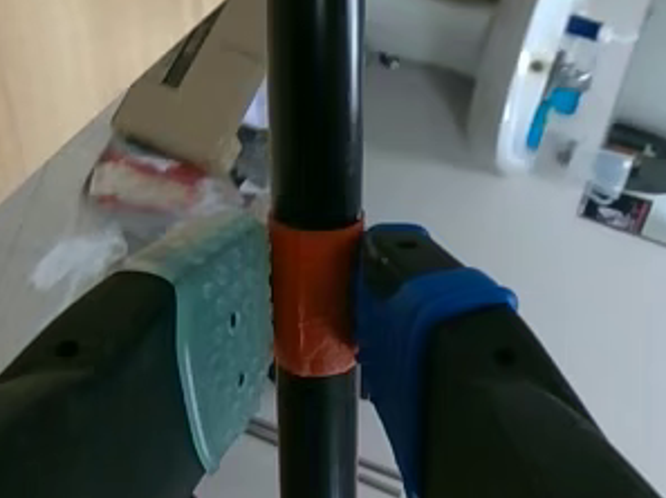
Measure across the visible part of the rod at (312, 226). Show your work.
True size ≈ 1.2 cm
Opposite edges: (272, 226), (362, 226)
Size in pixels = 362 − 272 = 90 px
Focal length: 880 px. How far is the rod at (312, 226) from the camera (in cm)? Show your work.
Depth = focal length × true size / size in pixels = 880 × 1.2 / 90 = 11.7 cm
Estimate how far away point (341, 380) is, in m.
0.127
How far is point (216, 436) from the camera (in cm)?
11.1
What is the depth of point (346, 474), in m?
0.135
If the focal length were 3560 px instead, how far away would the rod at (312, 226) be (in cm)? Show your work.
Depth = focal length × true size / size in pixels = 3560 × 1.2 / 90 = 47.5 cm
